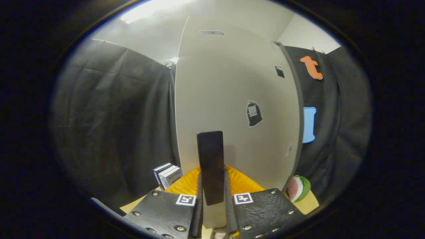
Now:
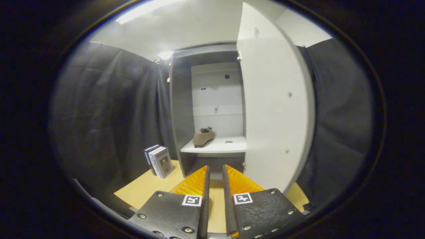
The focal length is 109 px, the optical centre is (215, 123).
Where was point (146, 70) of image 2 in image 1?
[157, 75]
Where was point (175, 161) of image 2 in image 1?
hidden
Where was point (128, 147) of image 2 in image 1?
[134, 164]
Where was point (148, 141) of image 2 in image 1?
[158, 157]
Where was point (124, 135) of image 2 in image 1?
[129, 151]
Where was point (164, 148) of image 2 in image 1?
[176, 168]
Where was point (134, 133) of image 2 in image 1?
[142, 148]
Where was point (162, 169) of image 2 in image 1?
hidden
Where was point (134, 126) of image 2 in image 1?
[142, 140]
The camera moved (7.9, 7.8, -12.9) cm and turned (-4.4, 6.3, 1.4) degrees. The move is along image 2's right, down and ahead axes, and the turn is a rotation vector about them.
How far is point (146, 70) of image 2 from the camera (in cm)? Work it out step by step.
Same point in image 1: (157, 75)
Lens distortion: too large to triangulate
Estimated depth ≈ 79.0 cm
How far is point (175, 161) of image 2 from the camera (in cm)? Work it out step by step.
Same point in image 1: hidden, so can't triangulate
Estimated depth ≈ 94.7 cm
